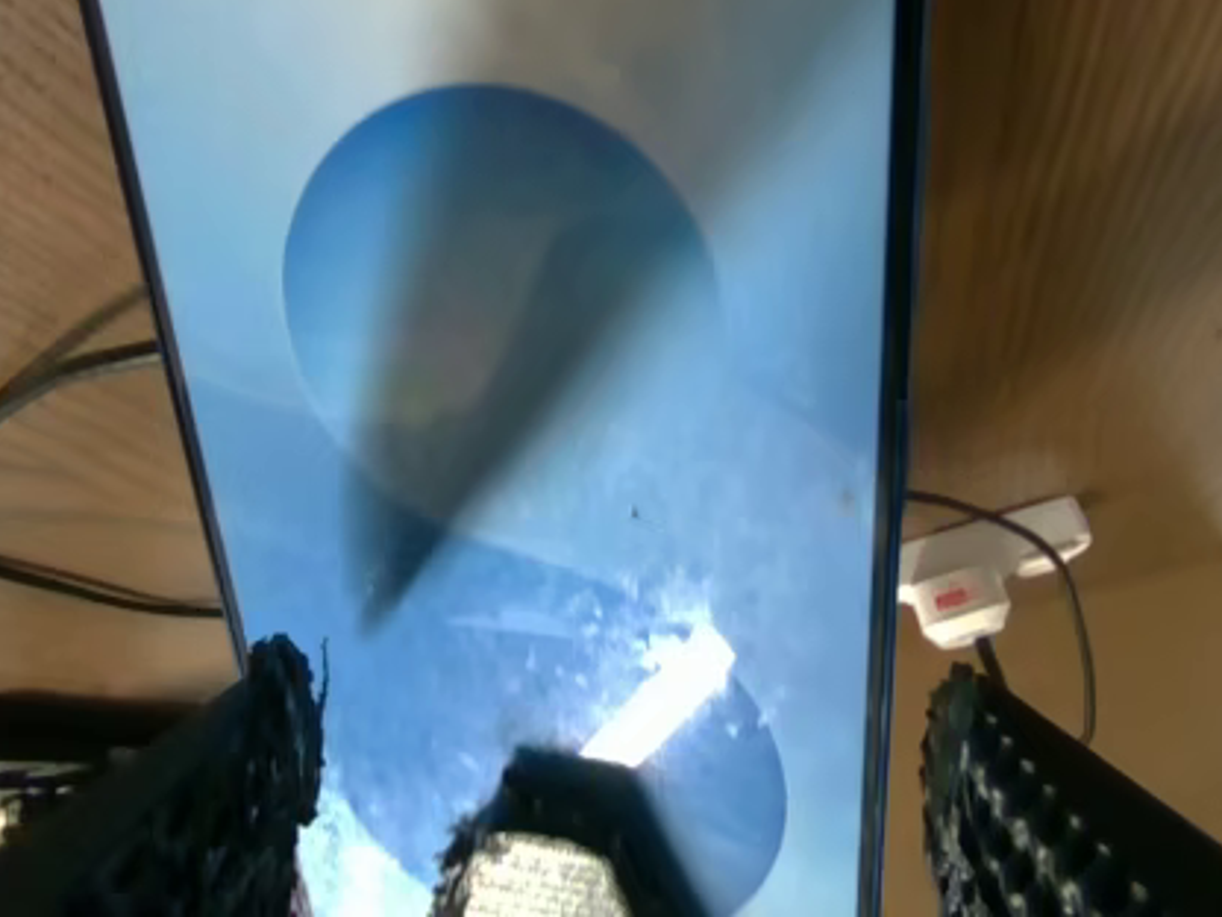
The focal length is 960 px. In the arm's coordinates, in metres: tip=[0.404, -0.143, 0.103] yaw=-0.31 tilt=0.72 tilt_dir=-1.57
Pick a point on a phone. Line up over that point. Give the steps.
Phone: pixel (539, 183)
Going straight down, the gripper lands at: (592, 626)
Offset right in the image ~ 0.004 m
Offset up in the image ~ 0.033 m
Image right, in the arm's axes = (cos(yaw), sin(yaw)) = (cos(-0.31), sin(-0.31)) = (0.952, -0.305)
Image up, in the arm's axes = (-sin(yaw), cos(yaw)) = (0.305, 0.952)
Move = offset right * image right + offset up * image up = 0.004 * (0.952, -0.305) + 0.033 * (0.305, 0.952) = (0.014, 0.030) m
Goal = tip + move = (0.404, -0.143) + (0.014, 0.030) = (0.418, -0.113) m
Distance to move = sqrt(0.014**2 + 0.030**2) = 0.033 m
Lined up before moving (within 0.02 m)? 0.033 >= 0.02, so no
